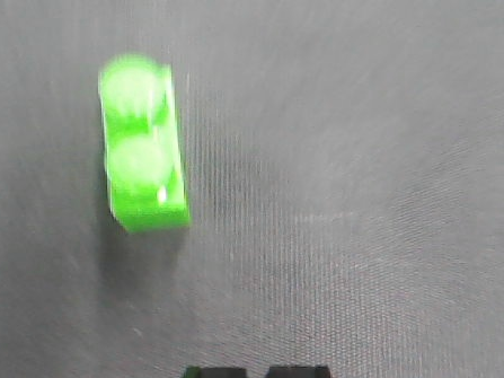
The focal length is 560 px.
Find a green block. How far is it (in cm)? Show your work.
Location: (143, 164)
Opposite edges: (105, 147), (178, 137)
Size in pixels = sqrt((178 - 105)^2 + (147 - 137)^2) = 74 px
Real size ≈ 3.2 cm
Distance from the camera = focal length * real size / size in pixels = 560 * 3.2 / 74 = 24.2 cm
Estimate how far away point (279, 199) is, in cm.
27.8
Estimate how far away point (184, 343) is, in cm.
26.3
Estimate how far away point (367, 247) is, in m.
0.28
